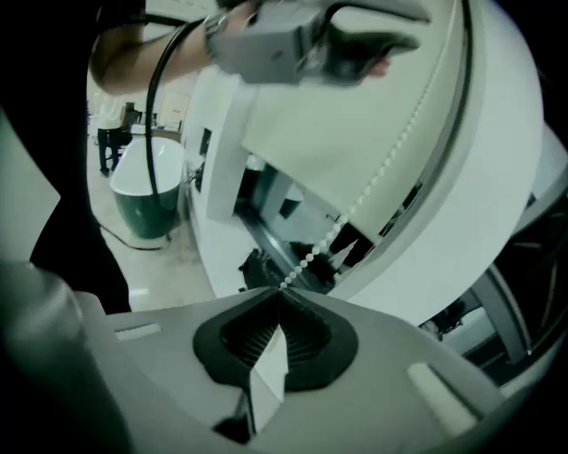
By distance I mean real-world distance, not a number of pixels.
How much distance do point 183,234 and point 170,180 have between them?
0.498 metres

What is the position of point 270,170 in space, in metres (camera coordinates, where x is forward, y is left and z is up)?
(0.936, 0.096, 0.377)

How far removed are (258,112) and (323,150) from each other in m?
0.420

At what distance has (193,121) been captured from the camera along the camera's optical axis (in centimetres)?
141.8

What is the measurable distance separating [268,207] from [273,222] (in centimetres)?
12.5

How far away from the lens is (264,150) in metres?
0.491

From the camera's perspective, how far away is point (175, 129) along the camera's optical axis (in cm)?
154.4

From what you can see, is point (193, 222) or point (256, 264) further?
point (193, 222)

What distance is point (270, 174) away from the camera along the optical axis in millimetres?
940

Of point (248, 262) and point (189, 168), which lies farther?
point (189, 168)

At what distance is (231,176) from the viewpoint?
72.0cm

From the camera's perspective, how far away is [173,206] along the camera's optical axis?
910 mm

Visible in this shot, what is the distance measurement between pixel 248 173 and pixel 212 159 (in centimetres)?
54.8

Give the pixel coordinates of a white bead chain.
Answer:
(355,208)

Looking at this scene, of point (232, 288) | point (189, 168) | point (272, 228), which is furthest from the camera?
point (189, 168)

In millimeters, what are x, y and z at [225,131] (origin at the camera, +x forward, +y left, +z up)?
(547, 279, 440)

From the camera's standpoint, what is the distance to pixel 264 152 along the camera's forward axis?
0.494 meters

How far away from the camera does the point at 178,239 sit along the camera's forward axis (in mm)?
994
